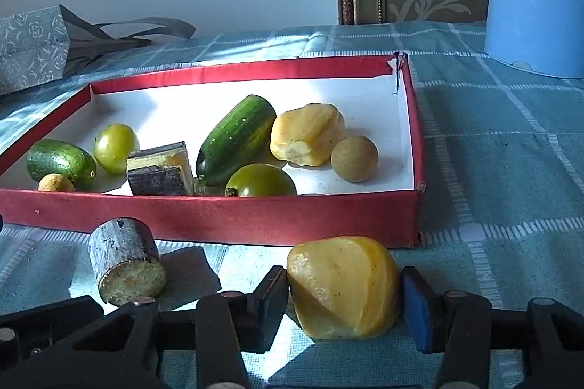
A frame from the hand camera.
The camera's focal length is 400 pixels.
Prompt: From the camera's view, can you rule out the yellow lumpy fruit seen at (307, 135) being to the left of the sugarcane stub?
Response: Yes.

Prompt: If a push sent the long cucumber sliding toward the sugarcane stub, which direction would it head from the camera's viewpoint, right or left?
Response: Left.

